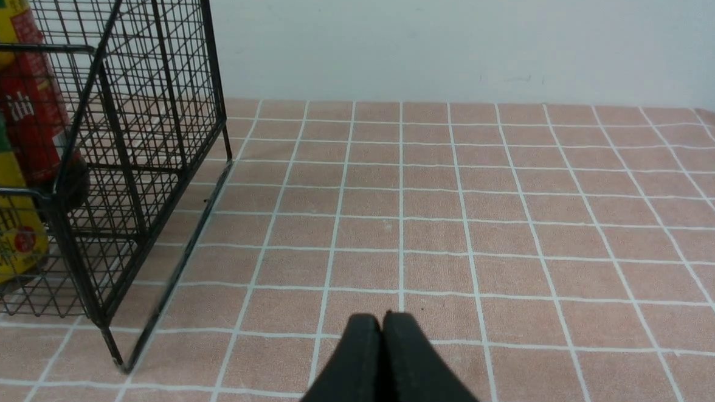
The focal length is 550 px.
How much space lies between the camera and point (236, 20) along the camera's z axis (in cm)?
55.4

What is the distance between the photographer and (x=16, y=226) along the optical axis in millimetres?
289

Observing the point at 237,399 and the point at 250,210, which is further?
the point at 250,210

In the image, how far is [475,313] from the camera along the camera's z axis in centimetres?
34.5

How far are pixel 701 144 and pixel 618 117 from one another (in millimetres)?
81

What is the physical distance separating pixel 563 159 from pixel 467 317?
0.732 feet

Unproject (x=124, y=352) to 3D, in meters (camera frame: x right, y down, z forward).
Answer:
(-0.136, 0.089, 0.324)

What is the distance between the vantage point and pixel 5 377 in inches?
12.26

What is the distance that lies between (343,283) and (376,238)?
0.054 m

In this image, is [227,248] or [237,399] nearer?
[237,399]

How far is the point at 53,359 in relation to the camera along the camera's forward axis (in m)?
0.322

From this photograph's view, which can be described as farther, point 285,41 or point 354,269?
point 285,41

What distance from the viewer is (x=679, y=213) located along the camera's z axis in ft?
1.402

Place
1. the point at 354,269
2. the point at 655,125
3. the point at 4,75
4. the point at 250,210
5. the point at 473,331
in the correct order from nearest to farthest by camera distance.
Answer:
the point at 4,75, the point at 473,331, the point at 354,269, the point at 250,210, the point at 655,125

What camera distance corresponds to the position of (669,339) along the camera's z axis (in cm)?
32.5

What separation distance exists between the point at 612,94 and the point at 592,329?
1.095 ft

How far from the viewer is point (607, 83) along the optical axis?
1.873 ft

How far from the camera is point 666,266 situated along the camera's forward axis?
1.239 ft

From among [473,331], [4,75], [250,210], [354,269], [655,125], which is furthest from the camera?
[655,125]

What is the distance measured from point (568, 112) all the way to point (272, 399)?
0.432 m

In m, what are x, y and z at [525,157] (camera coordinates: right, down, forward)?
(0.153, -0.040, 0.500)

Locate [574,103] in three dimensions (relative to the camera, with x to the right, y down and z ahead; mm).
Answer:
(230, -104, 586)

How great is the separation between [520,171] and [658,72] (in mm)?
207
